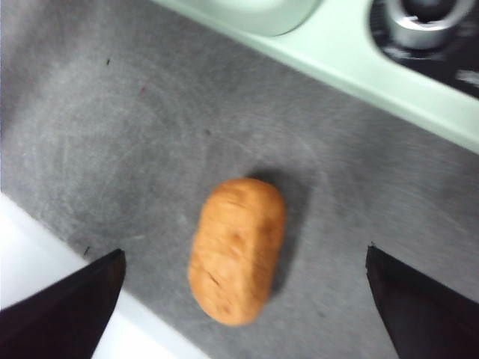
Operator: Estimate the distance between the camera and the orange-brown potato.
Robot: 0.19 m, roughly.
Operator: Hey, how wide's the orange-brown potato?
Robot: I'd estimate 0.05 m.
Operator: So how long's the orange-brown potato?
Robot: 0.09 m end to end.
